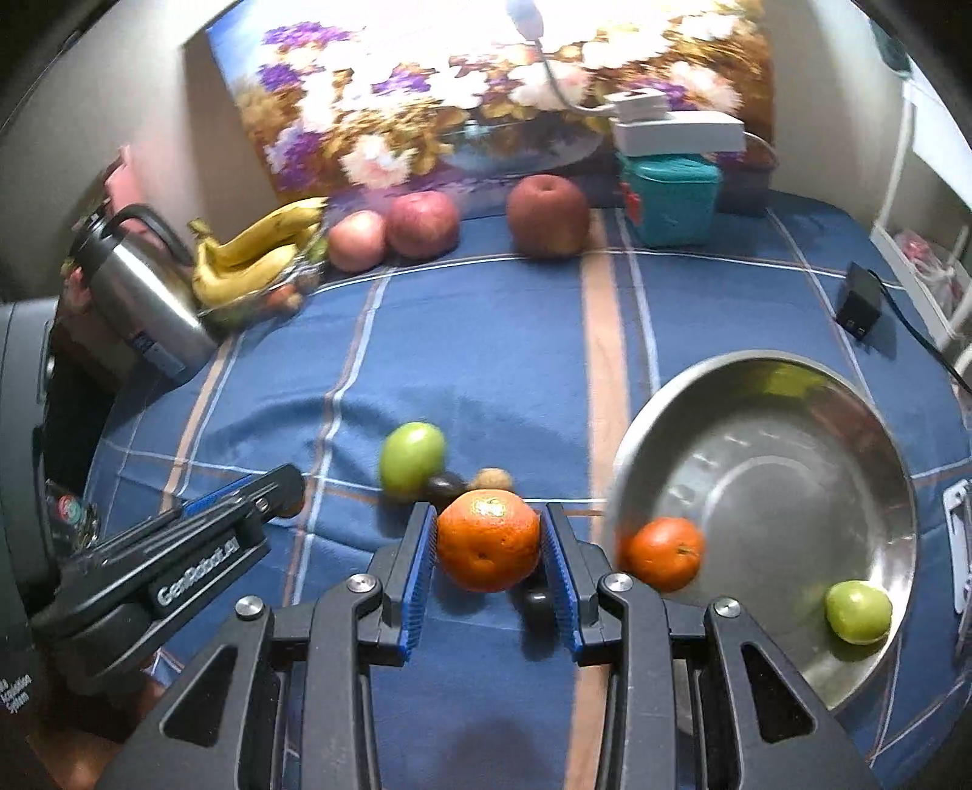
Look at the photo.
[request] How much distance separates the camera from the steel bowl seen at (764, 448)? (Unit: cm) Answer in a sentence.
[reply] In camera coordinates, the steel bowl seen at (764, 448) has a depth of 19.5 centimeters.
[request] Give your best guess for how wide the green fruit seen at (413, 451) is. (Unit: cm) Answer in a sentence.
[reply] A gripper closing on the green fruit seen at (413, 451) needs an opening of about 3.9 centimeters.
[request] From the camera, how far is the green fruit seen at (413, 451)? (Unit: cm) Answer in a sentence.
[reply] From the viewpoint of this photo, the green fruit seen at (413, 451) is 21.9 centimeters away.
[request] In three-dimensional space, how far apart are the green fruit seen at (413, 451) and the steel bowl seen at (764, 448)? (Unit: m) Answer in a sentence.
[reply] The estimated distance from the steel bowl seen at (764, 448) to the green fruit seen at (413, 451) is 0.228 meters.
